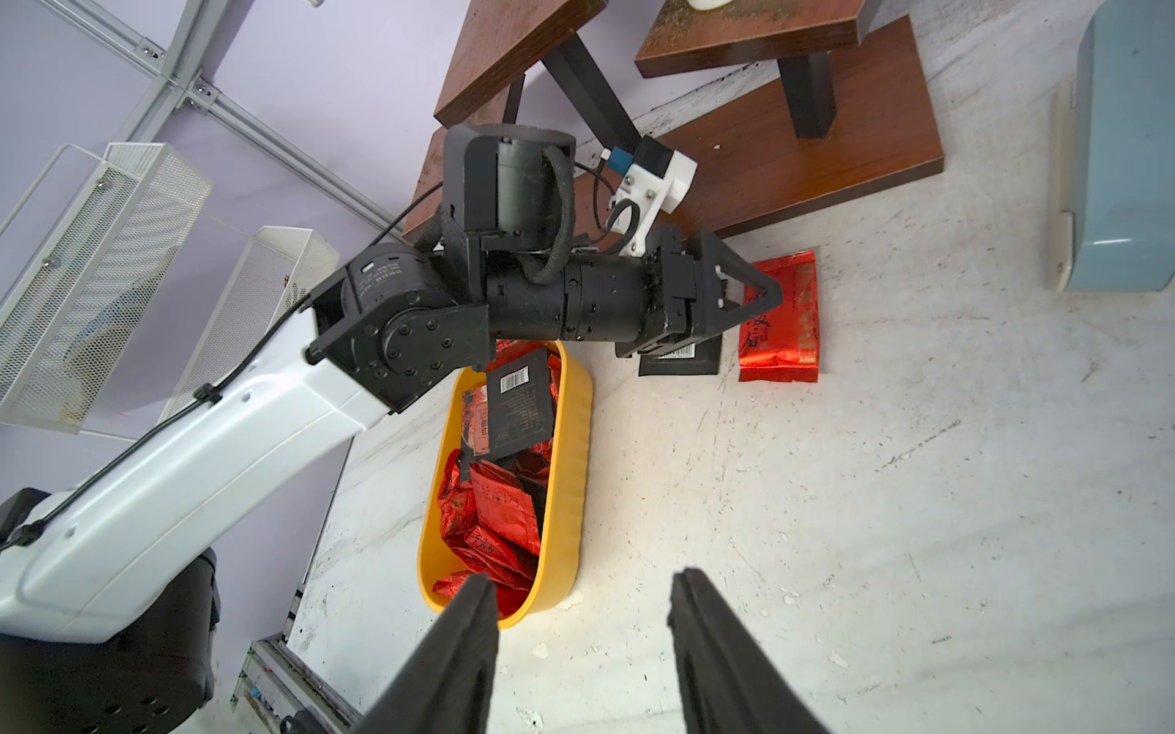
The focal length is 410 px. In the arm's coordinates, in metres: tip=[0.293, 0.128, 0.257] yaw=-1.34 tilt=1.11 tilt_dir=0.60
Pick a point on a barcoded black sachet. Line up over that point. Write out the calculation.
Barcoded black sachet: pixel (514, 405)
Spot straight below the gripper: (803, 608)
Offset right in the image ≈ -0.204 m
Offset up in the image ≈ 0.159 m
Image right, in the arm's axes = (cos(yaw), sin(yaw)) = (cos(-1.34), sin(-1.34)) = (0.229, -0.973)
Image up, in the arm's axes = (-sin(yaw), cos(yaw)) = (0.973, 0.229)
Move = offset right · image right + offset up · image up = -0.204 · (0.229, -0.973) + 0.159 · (0.973, 0.229) = (0.108, 0.235) m
Target = tip + move = (0.293, 0.128) + (0.108, 0.235) = (0.401, 0.363) m
Distance to move = √(0.108² + 0.235²) = 0.259 m
Lined up to begin with (within 0.02 m)? 0.259 ≥ 0.02, so no
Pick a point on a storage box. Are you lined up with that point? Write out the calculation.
Storage box: pixel (576, 459)
Spot straight below the gripper: (803, 608)
Offset right in the image ≈ -0.157 m
Offset up in the image ≈ 0.112 m
Image right, in the arm's axes = (cos(yaw), sin(yaw)) = (cos(-1.34), sin(-1.34)) = (0.229, -0.973)
Image up, in the arm's axes = (-sin(yaw), cos(yaw)) = (0.973, 0.229)
Move = offset right · image right + offset up · image up = -0.157 · (0.229, -0.973) + 0.112 · (0.973, 0.229) = (0.073, 0.178) m
Target = tip + move = (0.293, 0.128) + (0.073, 0.178) = (0.366, 0.306) m
Distance to move = √(0.073² + 0.178²) = 0.192 m
Lined up (within 0.02 m)? 0.192 ≥ 0.02, so no
